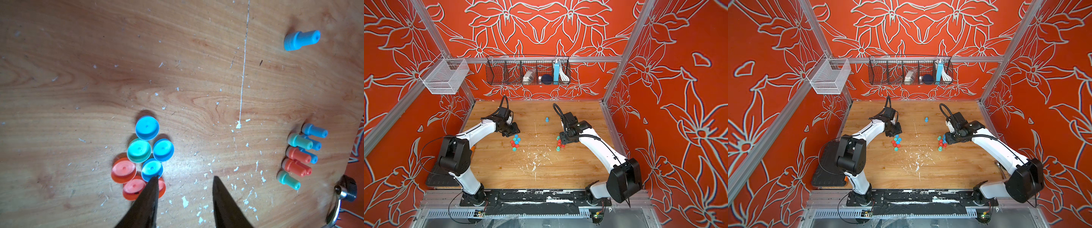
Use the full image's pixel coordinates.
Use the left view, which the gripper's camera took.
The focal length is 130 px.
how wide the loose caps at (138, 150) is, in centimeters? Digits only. 2.7
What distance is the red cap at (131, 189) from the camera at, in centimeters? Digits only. 15.7
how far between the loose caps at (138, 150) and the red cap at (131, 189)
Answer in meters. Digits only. 0.048
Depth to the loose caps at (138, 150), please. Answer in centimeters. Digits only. 15.2
